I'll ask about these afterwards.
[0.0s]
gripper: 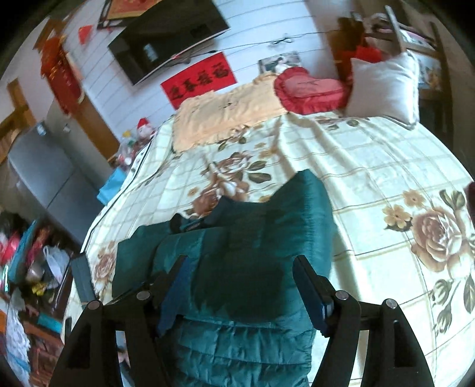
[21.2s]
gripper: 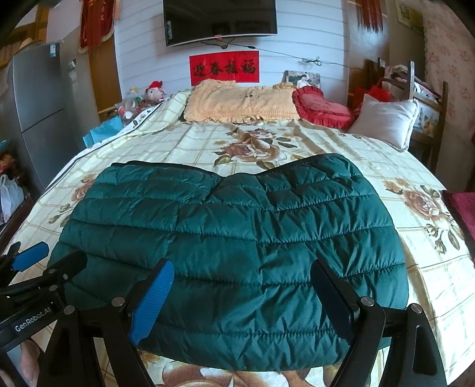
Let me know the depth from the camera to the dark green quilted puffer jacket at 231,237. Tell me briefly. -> Looks like 17.5 cm.
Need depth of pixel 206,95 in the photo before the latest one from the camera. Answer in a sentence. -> It's about 96.9 cm away.
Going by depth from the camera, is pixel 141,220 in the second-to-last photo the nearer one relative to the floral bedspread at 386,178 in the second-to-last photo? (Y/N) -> N
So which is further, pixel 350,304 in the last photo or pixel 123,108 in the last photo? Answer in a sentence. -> I think pixel 123,108 in the last photo.
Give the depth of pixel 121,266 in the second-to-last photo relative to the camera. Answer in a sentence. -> It's 36.8 cm away.
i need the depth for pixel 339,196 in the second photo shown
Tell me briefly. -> Around 20.1 cm.
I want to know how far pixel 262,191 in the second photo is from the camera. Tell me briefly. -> 24.0 cm or so.
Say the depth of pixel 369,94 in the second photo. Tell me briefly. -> Around 86.7 cm.
